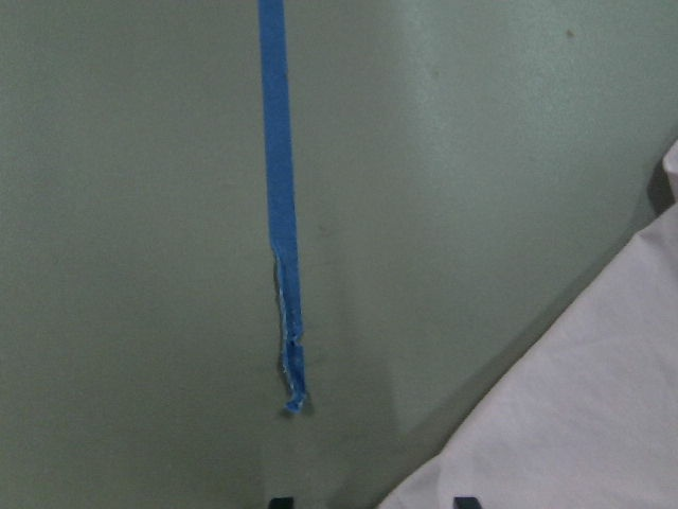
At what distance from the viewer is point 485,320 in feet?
0.597

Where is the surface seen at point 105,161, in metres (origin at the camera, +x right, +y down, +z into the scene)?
(-0.086, -0.035, 0.182)

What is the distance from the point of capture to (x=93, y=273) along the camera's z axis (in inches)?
6.89

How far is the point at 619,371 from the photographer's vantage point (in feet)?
0.597

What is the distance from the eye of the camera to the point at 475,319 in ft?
0.596

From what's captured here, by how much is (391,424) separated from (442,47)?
0.147 m

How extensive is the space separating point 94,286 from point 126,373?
33 millimetres

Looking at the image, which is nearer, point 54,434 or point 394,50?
point 54,434

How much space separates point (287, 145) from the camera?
18.7cm

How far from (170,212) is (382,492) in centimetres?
12.5

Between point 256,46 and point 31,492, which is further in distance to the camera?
point 256,46

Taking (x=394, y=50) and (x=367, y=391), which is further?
(x=394, y=50)

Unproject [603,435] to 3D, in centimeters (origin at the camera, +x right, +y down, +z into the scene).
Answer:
(9.6, 6.4, 17.8)

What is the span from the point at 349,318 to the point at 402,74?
98mm

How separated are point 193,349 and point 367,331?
0.062m

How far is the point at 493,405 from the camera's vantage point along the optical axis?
17.5 cm

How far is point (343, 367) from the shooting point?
0.176 meters

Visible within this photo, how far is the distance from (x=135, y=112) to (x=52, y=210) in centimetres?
4.7

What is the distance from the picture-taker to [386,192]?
18.7cm

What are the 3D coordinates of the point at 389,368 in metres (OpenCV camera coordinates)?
(0.018, 0.040, 0.177)

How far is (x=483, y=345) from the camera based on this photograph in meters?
0.181
